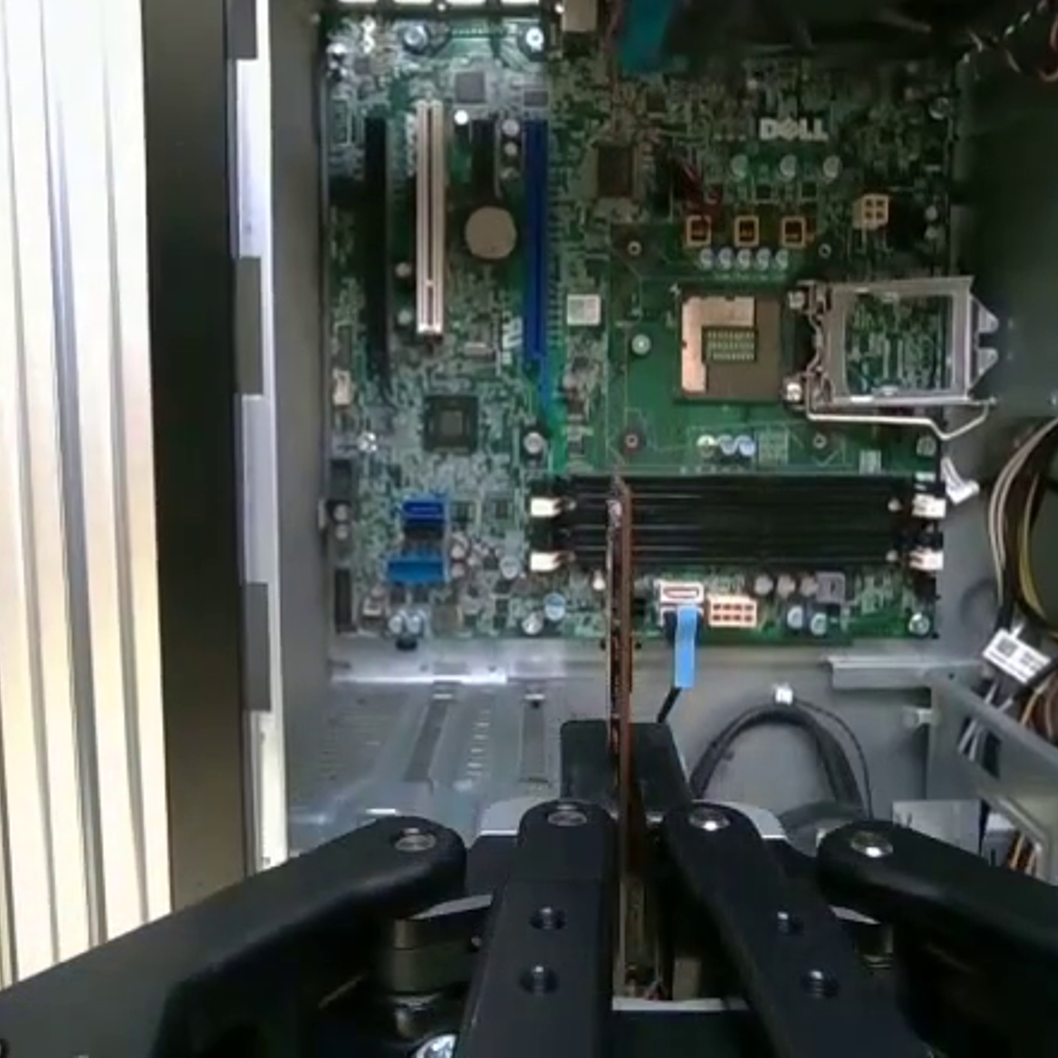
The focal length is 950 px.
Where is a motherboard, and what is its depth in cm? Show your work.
Location: (604, 274)
Opposite edges: (331, 332), (958, 332)
Span in the image = 958 - 331 = 627 px
True span ~ 24.0 cm
Depth = focal length * true span / span in the image = 950 * 24.0 / 627 = 36.4 cm
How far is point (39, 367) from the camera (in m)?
0.385
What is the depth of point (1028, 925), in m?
0.091
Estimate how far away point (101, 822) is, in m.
0.405
